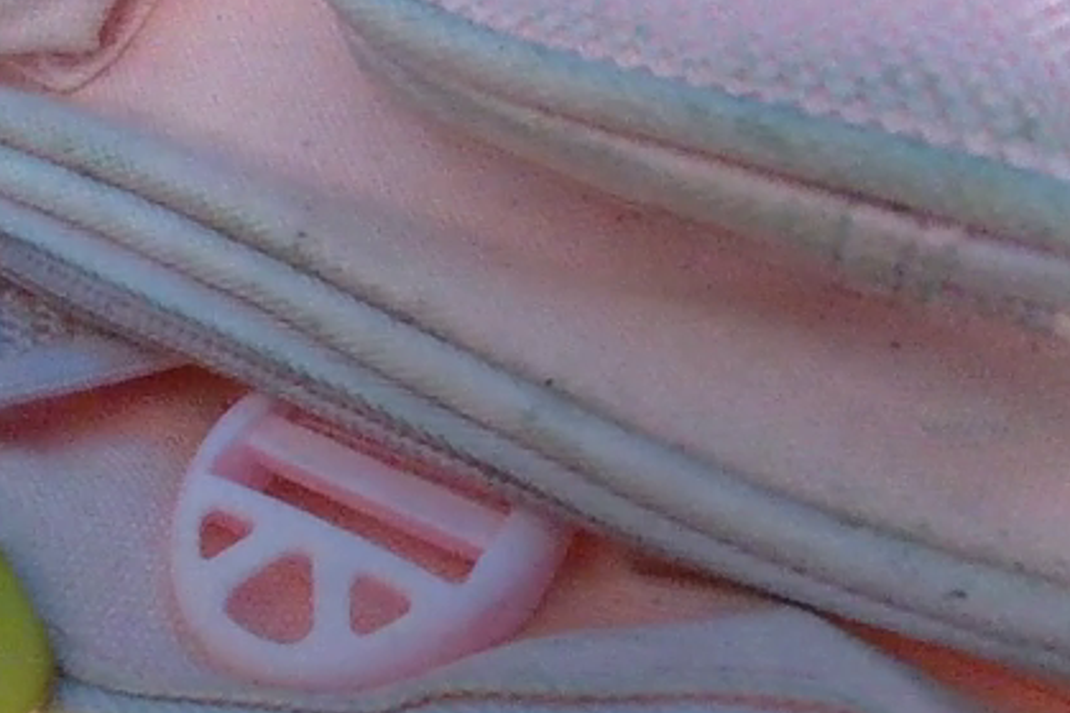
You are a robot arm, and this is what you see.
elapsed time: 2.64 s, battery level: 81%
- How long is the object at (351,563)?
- 28 millimetres.
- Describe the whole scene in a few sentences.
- This is a close view of pale pink fabric with raised, piped seams running diagonally across it, with some dark specks and grubby marks. A rounded pale pink plastic piece with a long slot and three smaller openings pokes out from under one seam. Part of something yellow-green shows at the lower left edge.
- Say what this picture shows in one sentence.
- It shows a close-up of worn pale pink fabric with thick seams and a pink plastic piece with cut-out openings partly tucked beneath one of them.
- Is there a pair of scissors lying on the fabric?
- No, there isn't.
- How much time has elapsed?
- The elapsed time is 2.64 s.
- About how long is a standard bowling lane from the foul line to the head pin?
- It is about 18.3 metres, or 60 feet, long.
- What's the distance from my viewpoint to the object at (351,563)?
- 75 millimetres.
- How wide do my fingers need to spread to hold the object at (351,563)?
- 18 millimetres.
